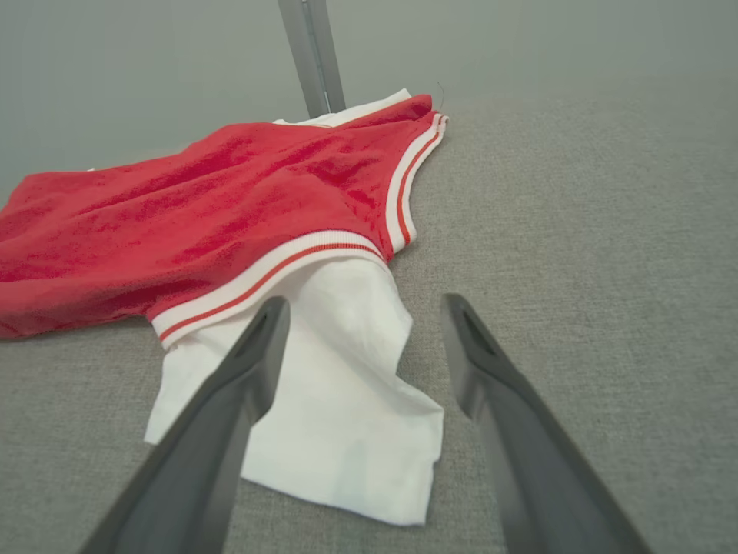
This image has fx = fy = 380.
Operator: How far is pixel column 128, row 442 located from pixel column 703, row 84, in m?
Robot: 0.491 m
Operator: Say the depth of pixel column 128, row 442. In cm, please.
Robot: 15.4 cm
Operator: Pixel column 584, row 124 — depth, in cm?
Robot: 29.3 cm
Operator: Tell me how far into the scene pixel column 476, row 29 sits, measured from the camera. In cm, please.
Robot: 57.1 cm
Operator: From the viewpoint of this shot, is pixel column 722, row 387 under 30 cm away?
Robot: Yep
